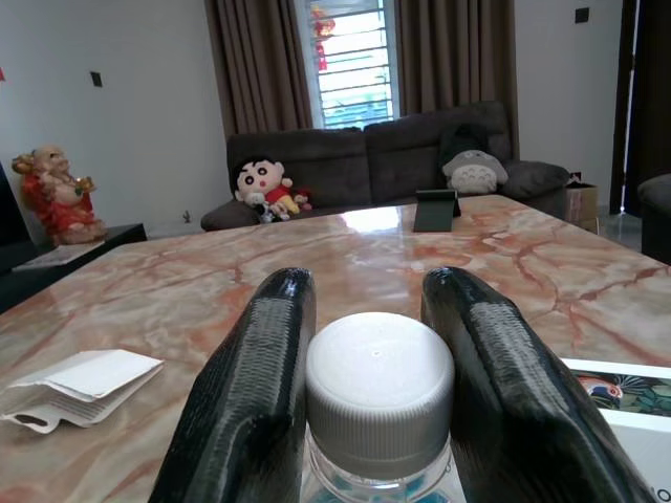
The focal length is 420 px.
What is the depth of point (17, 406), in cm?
35.8
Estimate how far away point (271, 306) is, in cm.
7.3
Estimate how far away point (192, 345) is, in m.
0.453
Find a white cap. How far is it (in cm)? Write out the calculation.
Location: (381, 369)
Edges: (380, 312), (380, 479)
Span in pixels = 479 - 312 = 167 px
Real span ≈ 3.1 cm
Depth = focal length · real span / span in pixels = 420 · 3.1 / 167 = 7.8 cm
